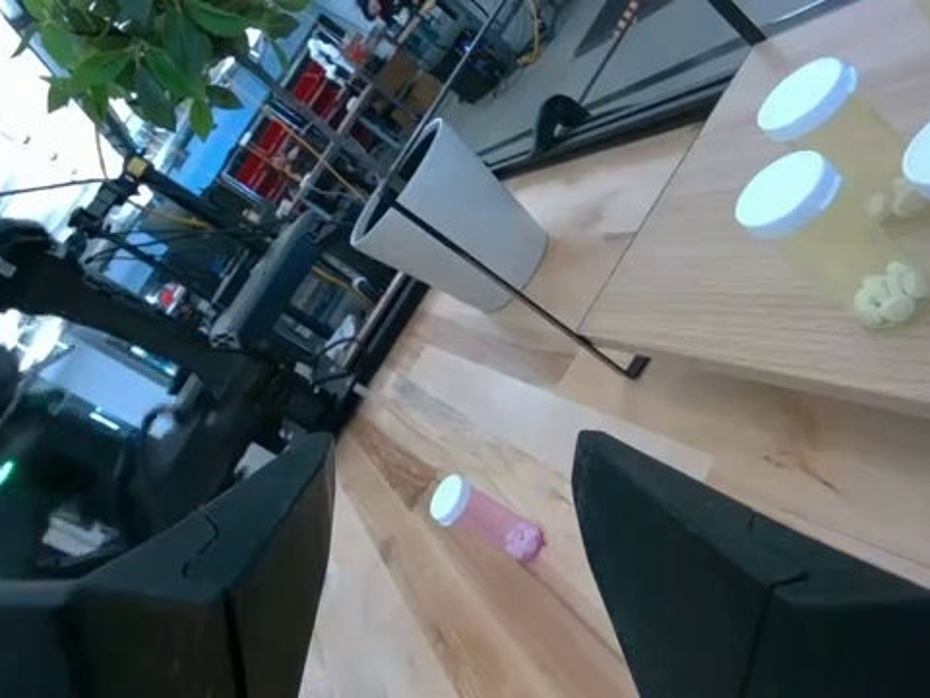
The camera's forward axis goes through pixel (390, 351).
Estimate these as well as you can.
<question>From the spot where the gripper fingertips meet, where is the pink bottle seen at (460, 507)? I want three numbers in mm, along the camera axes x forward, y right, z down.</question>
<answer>(223, 22, 62)</answer>
